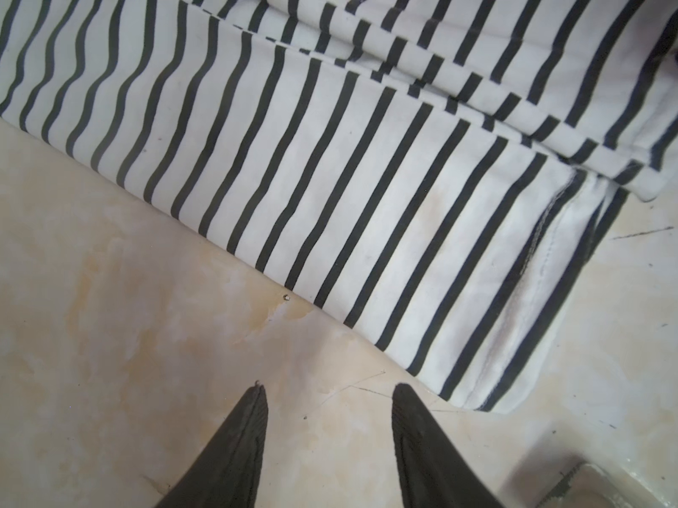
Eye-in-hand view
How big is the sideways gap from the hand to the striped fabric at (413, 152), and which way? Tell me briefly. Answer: 48 mm right, more or less.
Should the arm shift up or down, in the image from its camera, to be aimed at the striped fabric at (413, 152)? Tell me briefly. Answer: Go up to aim at the striped fabric at (413, 152).
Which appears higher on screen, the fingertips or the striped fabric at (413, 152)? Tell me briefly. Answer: The striped fabric at (413, 152) is higher in the frame.
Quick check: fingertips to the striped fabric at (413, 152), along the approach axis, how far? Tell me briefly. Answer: About 88 mm along the axis.
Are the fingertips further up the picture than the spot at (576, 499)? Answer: Yes.
